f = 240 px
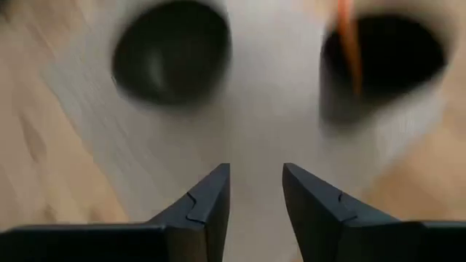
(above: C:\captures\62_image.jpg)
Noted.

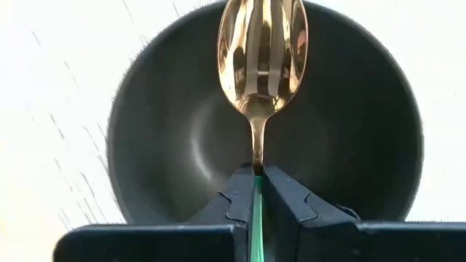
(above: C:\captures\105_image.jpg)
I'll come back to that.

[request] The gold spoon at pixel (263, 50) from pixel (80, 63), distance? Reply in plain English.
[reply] Looks like 0.17 metres.
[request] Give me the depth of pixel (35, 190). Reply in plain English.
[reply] It's 0.21 metres away.
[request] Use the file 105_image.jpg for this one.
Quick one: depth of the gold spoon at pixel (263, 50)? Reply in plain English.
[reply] The camera is 0.09 metres from the gold spoon at pixel (263, 50).
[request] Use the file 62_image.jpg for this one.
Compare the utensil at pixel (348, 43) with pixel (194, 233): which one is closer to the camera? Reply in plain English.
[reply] The closer one is pixel (194, 233).
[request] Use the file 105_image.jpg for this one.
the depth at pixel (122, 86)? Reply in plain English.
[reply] It's roughly 0.12 metres from the lens.
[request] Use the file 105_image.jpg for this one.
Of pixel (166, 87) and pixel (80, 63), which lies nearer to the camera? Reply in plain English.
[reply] Pixel (166, 87) is in front.
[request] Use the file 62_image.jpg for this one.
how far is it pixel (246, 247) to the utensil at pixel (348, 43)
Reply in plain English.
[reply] Estimated: 0.23 metres.
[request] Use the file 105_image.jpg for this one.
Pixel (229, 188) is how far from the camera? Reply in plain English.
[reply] Roughly 0.08 metres from the viewpoint.
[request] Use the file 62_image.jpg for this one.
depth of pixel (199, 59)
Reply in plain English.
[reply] 0.33 metres, roughly.
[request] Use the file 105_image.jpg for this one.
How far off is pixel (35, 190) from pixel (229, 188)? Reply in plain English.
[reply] Around 0.22 metres.
